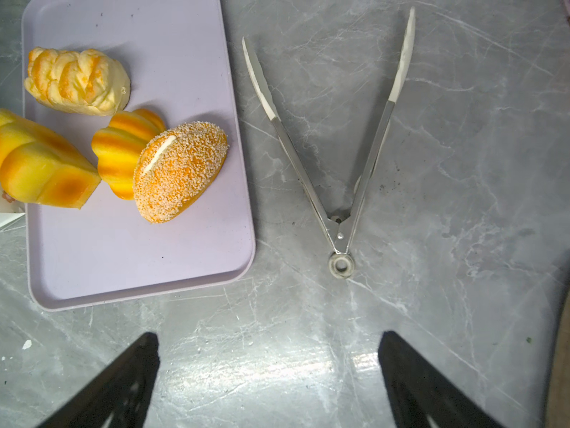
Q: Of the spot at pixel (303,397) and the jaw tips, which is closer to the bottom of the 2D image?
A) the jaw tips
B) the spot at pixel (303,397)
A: B
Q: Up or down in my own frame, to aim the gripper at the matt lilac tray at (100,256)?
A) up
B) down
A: B
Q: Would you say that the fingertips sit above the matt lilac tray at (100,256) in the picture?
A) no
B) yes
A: A
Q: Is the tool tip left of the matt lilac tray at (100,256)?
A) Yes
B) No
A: B
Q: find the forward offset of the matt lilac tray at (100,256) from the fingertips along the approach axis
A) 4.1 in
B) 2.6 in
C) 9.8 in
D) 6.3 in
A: D
